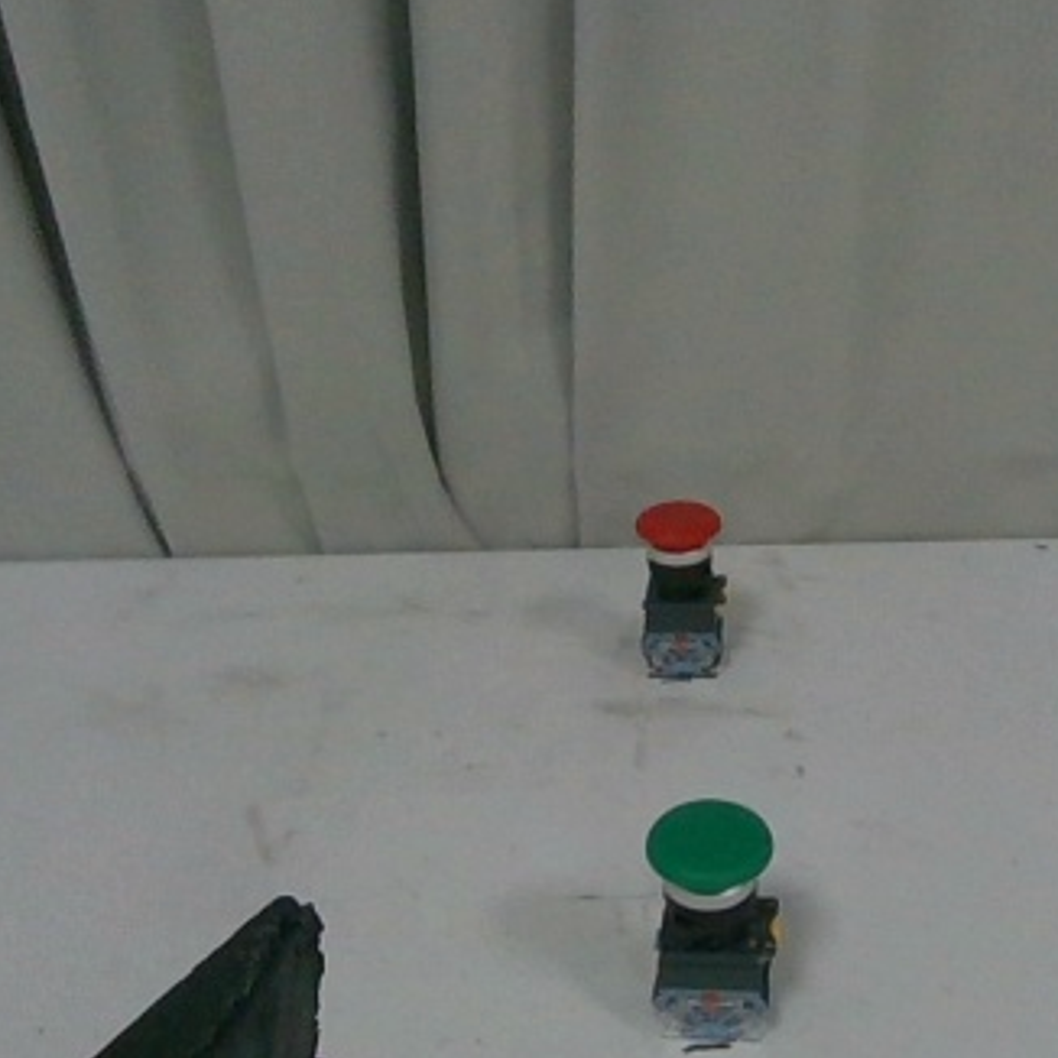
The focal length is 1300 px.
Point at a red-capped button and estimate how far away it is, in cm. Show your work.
Pixel: (676, 524)
Edge pixels: (637, 527), (718, 527)
Apparent size = 718 - 637 = 81 px
True size ≈ 3.6 cm
Distance from the camera = focal length × true size / apparent size = 1300 × 3.6 / 81 = 57.8 cm
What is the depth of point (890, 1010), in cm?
42.5
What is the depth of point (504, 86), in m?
0.55
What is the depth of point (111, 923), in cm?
47.2
